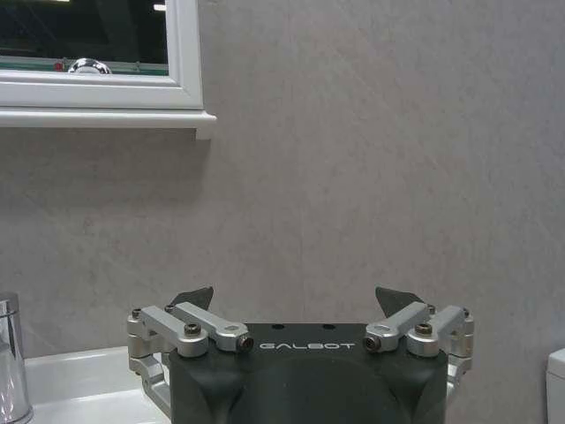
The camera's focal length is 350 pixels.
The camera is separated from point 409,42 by 746 millimetres.
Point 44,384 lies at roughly 552 millimetres from the camera.
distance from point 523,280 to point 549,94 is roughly 463 millimetres
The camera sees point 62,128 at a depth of 578 millimetres.
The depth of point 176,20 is 514 millimetres.
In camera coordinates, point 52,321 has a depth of 579 millimetres.
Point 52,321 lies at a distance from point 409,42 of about 884 millimetres.
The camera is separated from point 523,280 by 821 millimetres.
